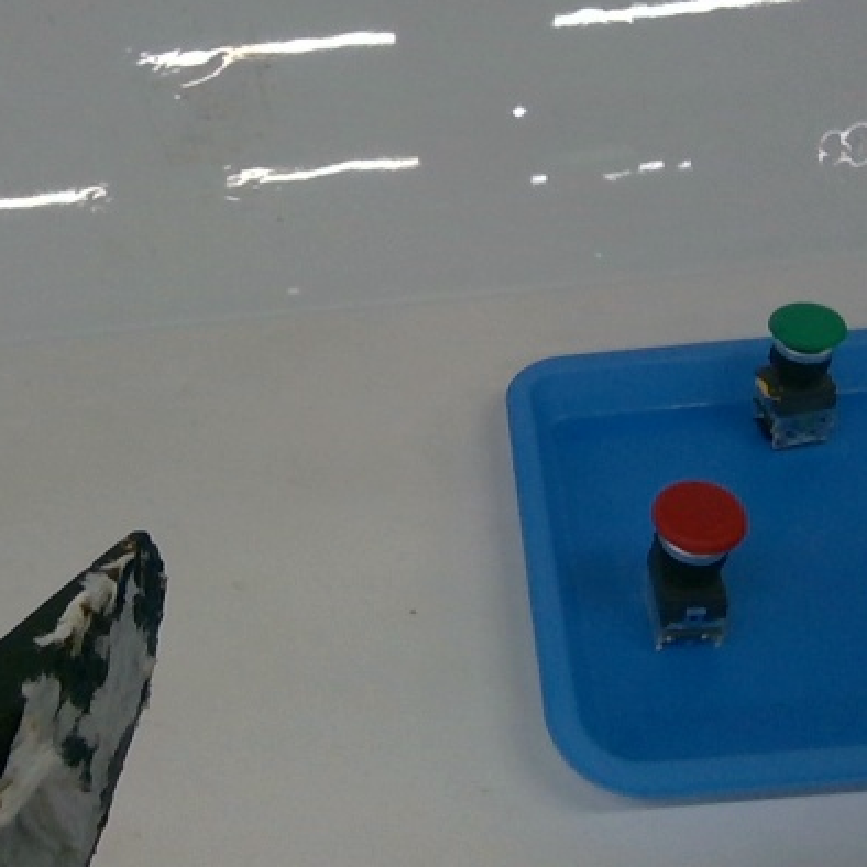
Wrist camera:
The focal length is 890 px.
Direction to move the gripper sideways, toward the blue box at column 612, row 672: right.
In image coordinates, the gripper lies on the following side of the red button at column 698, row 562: left.
